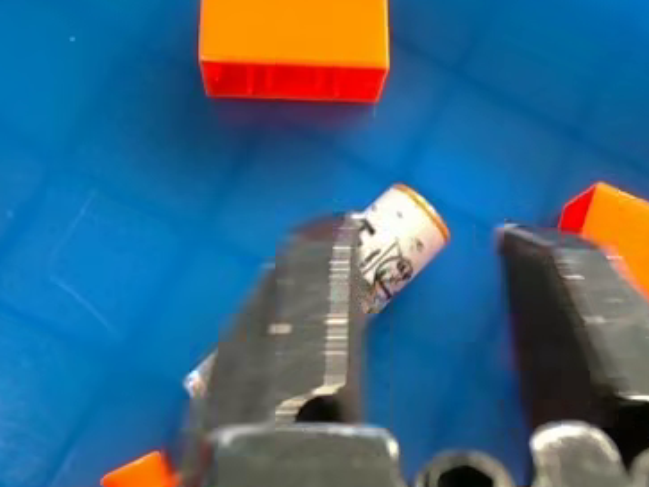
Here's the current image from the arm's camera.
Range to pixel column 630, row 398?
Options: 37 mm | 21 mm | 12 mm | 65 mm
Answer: 65 mm
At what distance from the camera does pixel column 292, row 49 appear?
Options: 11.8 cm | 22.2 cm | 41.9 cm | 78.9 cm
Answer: 11.8 cm
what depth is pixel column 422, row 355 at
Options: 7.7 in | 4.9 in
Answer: 4.9 in
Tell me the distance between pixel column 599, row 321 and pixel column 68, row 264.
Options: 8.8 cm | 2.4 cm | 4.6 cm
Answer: 8.8 cm
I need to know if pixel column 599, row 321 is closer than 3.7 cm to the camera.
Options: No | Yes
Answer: No
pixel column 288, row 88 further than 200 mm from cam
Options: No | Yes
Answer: No
